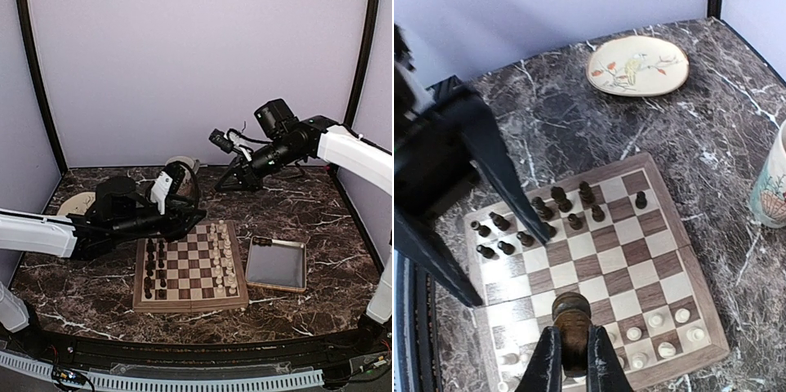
The camera is separated from the plate near 637,65 by 0.504 m.
The camera is separated from the spot at 410,210 by 0.151 m.
The camera is separated from the spot at 710,128 by 0.424 m.
